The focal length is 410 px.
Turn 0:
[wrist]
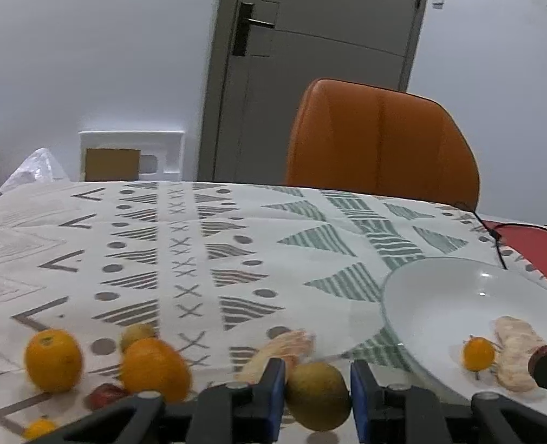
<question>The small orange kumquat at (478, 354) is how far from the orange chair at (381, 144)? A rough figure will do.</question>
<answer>0.68 metres.</answer>
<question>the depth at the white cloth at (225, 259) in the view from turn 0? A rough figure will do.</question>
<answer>0.37 metres.</answer>
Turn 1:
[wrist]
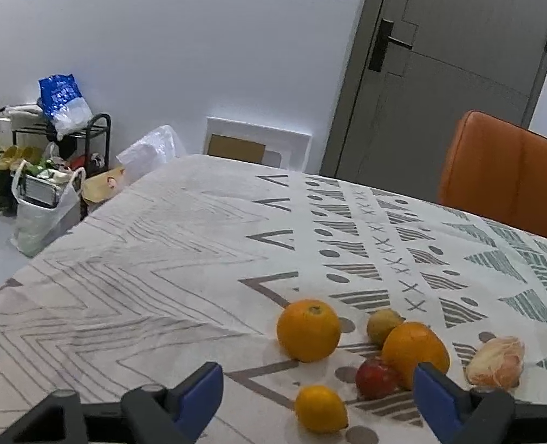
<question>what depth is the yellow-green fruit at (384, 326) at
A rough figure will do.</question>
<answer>0.25 metres.</answer>
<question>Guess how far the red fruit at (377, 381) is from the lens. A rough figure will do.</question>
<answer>0.20 metres.</answer>
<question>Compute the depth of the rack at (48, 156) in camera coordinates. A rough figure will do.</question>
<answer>1.67 metres.</answer>
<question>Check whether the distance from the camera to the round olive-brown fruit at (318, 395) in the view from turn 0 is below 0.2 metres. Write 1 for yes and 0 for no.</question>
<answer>1</answer>
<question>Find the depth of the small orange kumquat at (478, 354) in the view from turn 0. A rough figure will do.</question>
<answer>0.25 metres.</answer>
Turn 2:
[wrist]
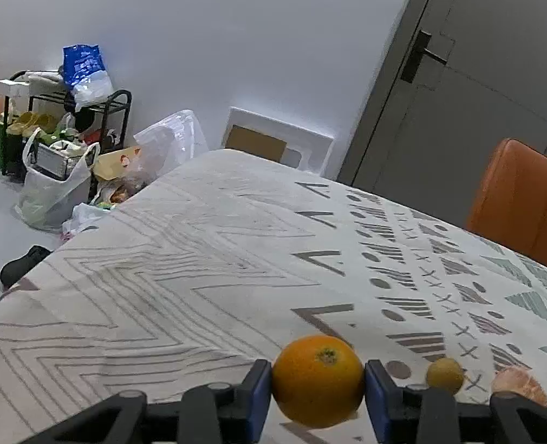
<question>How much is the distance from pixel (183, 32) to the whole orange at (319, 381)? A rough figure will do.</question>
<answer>1.76 metres.</answer>
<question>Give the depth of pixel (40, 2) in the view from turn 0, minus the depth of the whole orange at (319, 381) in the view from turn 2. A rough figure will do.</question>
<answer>1.19 metres.</answer>
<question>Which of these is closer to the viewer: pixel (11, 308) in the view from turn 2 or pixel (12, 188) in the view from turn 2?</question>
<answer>Pixel (11, 308) in the view from turn 2.</answer>
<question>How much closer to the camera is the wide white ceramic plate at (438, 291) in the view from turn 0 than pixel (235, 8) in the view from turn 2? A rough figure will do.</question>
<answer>1.20 metres.</answer>
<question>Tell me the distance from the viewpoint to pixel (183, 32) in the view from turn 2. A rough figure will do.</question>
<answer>1.59 metres.</answer>
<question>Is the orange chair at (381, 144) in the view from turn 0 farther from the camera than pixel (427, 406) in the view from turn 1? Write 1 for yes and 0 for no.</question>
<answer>1</answer>
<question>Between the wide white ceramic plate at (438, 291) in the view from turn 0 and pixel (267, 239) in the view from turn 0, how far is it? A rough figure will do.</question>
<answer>0.18 metres.</answer>
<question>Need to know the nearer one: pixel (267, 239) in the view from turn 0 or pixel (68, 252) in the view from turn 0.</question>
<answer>Pixel (68, 252) in the view from turn 0.</answer>
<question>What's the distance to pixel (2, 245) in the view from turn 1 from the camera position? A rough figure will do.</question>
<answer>1.50 metres.</answer>
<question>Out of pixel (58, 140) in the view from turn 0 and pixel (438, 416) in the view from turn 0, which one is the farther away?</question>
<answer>Pixel (58, 140) in the view from turn 0.</answer>
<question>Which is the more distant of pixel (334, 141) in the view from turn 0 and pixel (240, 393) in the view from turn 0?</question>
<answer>Pixel (334, 141) in the view from turn 0.</answer>
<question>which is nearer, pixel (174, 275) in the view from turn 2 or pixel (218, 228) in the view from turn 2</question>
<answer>Pixel (174, 275) in the view from turn 2.</answer>
